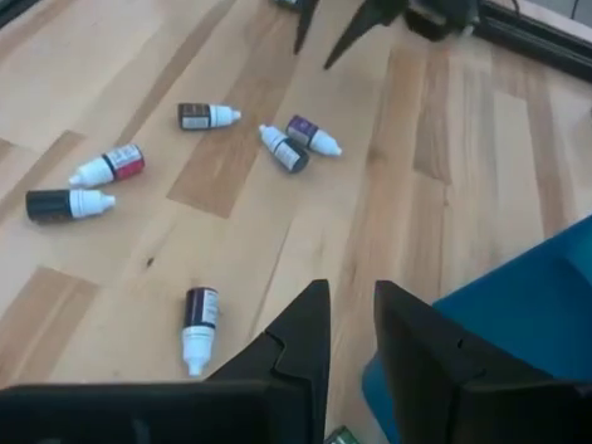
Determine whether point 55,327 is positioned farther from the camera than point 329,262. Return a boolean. False
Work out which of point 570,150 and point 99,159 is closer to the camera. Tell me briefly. Should be point 99,159.
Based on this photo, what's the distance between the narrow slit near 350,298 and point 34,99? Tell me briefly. About 0.274 m apart.
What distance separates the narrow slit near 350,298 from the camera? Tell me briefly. Depth: 0.279 m.
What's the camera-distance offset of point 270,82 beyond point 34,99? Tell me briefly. Roughly 0.073 m farther from the camera.
